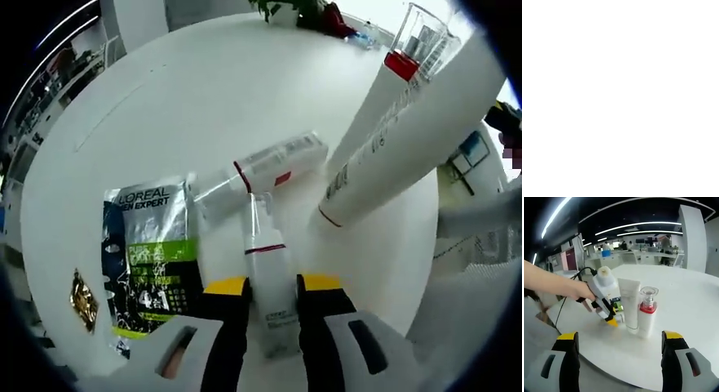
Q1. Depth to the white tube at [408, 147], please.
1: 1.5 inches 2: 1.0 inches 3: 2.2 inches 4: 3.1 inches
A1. 1

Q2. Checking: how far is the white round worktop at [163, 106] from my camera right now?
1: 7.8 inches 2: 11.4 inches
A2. 1

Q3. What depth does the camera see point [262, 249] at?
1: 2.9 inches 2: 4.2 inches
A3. 2

